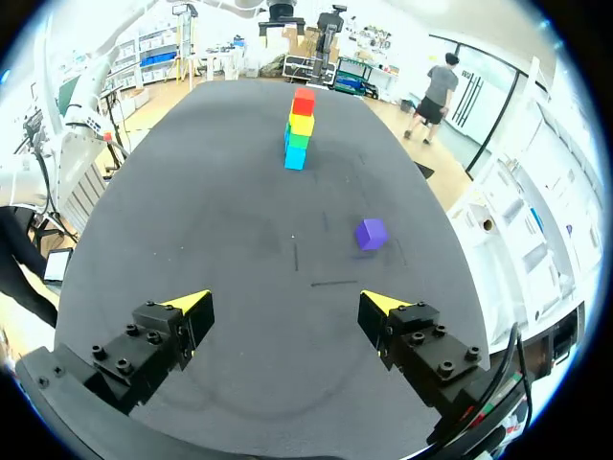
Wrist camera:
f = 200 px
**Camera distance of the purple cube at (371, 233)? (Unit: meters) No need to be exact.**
Roughly 0.24 meters from the viewpoint.

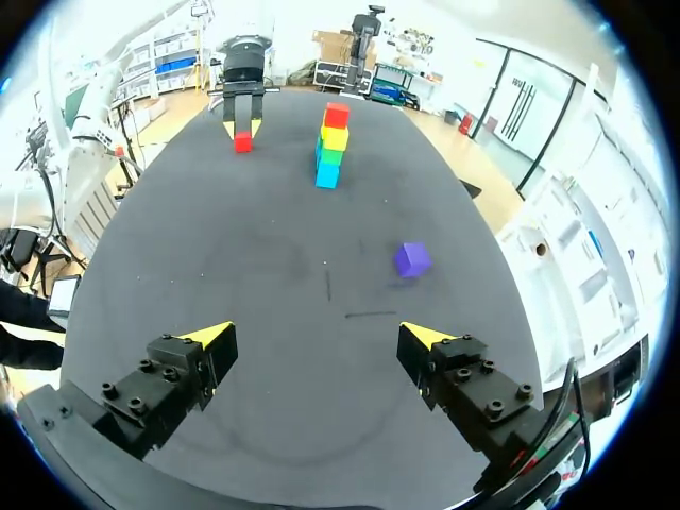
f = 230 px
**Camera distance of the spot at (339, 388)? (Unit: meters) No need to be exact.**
Roughly 0.17 meters from the viewpoint.

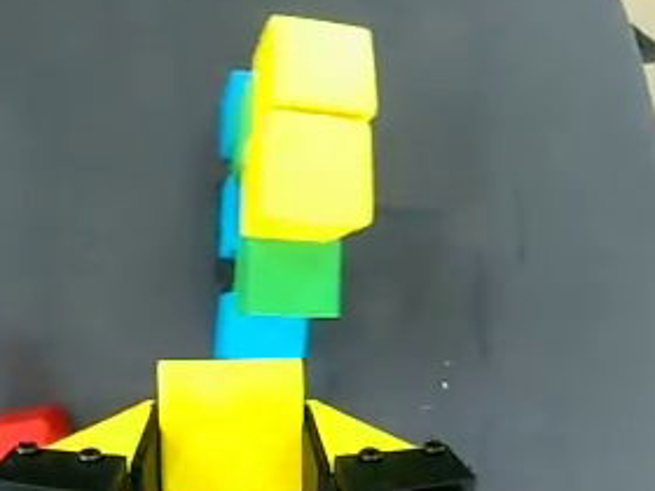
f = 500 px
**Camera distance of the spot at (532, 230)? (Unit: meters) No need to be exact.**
Roughly 0.25 meters from the viewpoint.

